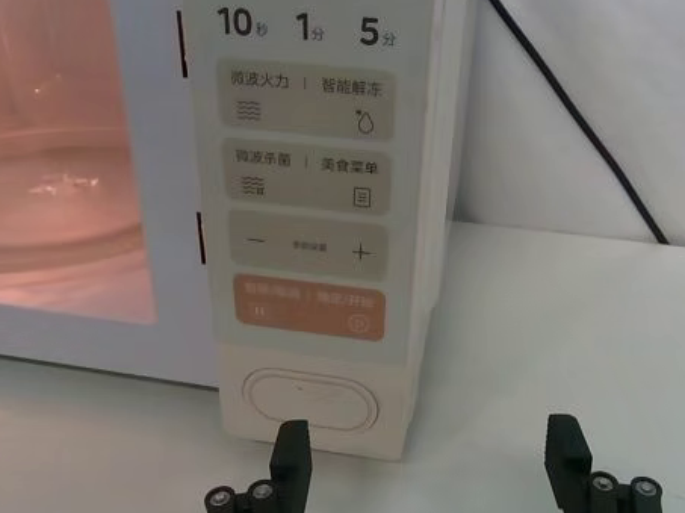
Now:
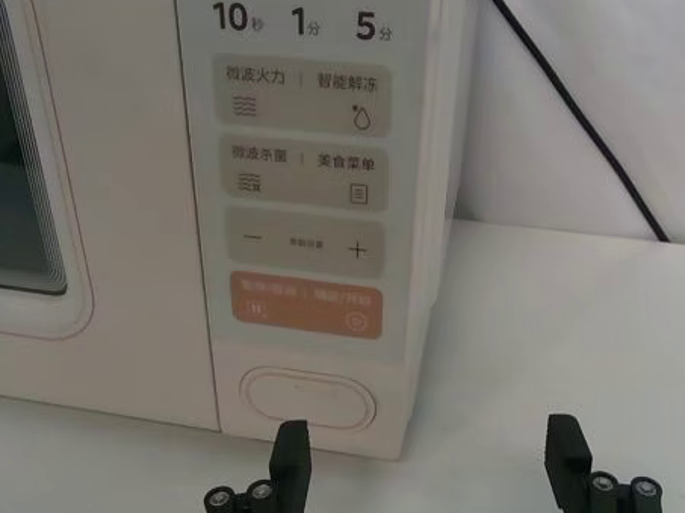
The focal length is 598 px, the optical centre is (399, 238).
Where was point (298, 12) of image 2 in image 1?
[303, 18]
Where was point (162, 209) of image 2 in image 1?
[166, 212]
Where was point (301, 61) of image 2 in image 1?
[305, 66]
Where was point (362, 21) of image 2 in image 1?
[365, 27]
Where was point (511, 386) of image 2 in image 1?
[512, 388]
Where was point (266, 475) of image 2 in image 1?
[267, 475]
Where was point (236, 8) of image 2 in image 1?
[241, 13]
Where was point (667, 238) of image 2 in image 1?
[666, 240]
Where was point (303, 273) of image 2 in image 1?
[306, 275]
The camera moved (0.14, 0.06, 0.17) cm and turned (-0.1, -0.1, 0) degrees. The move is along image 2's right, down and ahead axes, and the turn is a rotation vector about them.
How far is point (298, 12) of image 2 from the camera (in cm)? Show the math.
Same point in image 1: (303, 18)
Lens distortion: small
Without the rotation = (303, 18) rotated by (0.1, 0.1, 0) degrees = (304, 17)
Disparity in x = 304 - 298 = 6 px, too small to triangulate
Depth ≈ 17.4 cm
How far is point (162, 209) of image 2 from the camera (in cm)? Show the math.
Same point in image 1: (166, 212)
Lens distortion: small
Without the rotation = (166, 212) rotated by (0.1, 0.1, 0) degrees = (167, 211)
Disparity in x = 167 - 162 = 5 px, too small to triangulate
Depth ≈ 21.2 cm
